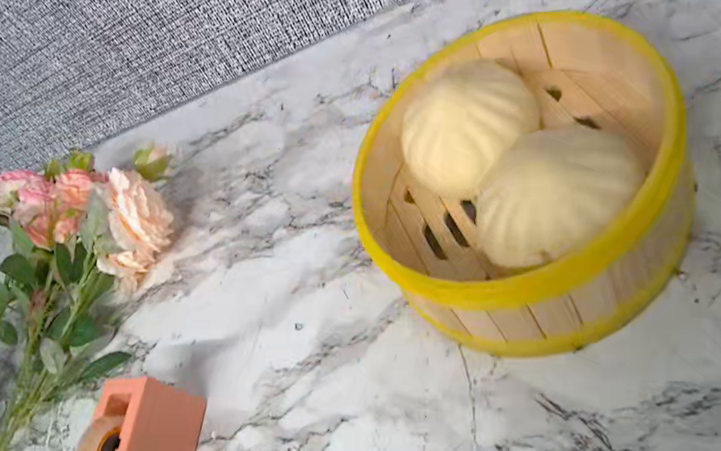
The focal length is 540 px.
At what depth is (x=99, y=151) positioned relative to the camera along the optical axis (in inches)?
26.44

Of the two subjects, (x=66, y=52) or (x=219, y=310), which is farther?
(x=66, y=52)

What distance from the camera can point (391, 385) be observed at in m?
0.318

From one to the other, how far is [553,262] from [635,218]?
1.41 inches

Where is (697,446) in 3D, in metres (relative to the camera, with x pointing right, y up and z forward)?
(0.142, -0.088, 0.235)

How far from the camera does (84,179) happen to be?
1.681 ft

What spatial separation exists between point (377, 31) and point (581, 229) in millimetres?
318

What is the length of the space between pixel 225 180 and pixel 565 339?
0.344 meters

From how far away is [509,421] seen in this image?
275 mm

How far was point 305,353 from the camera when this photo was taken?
36.0 cm

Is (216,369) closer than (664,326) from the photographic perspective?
No

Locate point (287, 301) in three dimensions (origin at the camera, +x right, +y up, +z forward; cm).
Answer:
(-5.5, -5.3, 39.3)

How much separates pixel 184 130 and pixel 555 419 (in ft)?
1.542

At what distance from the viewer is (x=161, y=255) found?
1.646 feet

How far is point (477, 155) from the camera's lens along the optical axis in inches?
11.65

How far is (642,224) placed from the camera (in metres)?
0.233

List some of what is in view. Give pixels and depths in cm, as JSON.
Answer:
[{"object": "yellow-rimmed steamer basket", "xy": [557, 305], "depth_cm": 24.7}]

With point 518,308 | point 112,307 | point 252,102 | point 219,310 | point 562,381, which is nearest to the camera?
point 518,308
